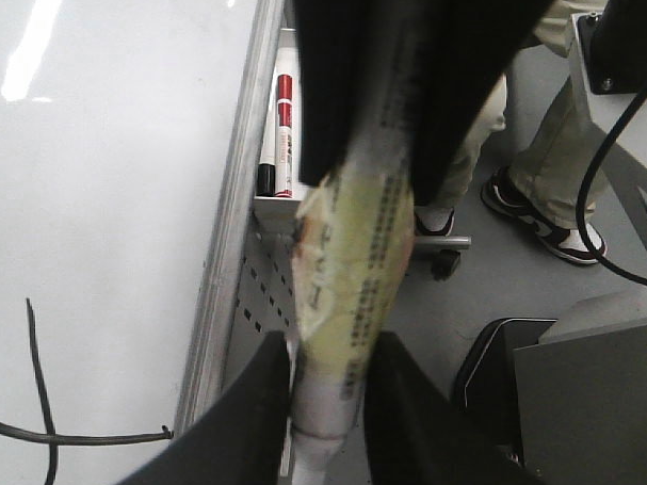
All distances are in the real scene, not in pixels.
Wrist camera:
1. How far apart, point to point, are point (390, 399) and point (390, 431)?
0.6 cm
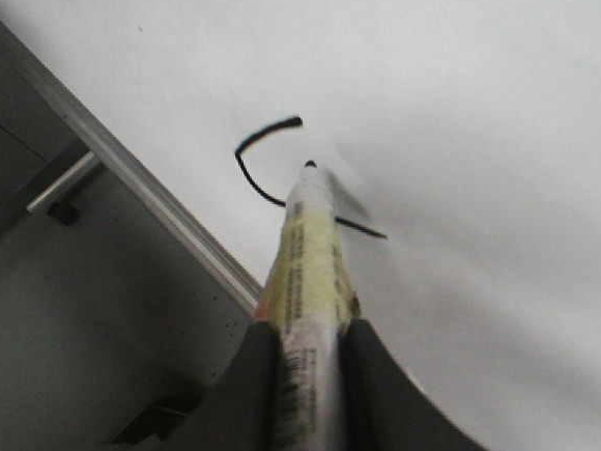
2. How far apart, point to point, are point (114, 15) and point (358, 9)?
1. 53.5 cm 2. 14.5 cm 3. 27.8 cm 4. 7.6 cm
2
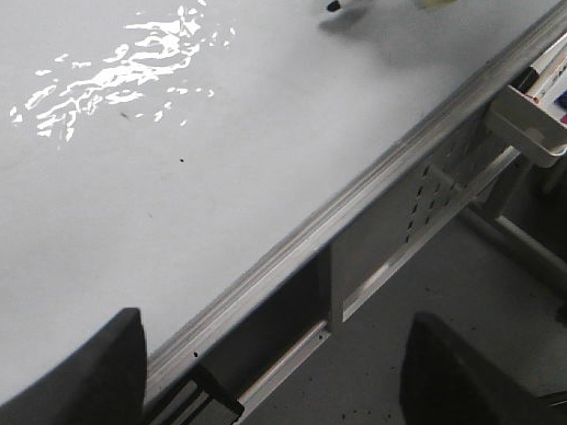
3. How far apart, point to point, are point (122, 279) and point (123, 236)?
2.1 cm
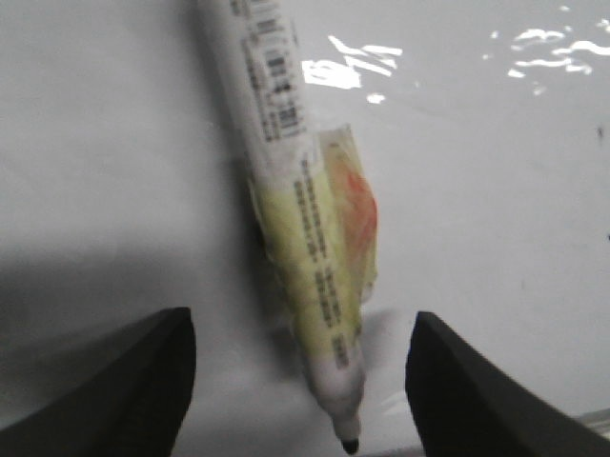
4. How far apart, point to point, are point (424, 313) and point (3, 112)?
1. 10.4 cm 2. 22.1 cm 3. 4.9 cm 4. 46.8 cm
1
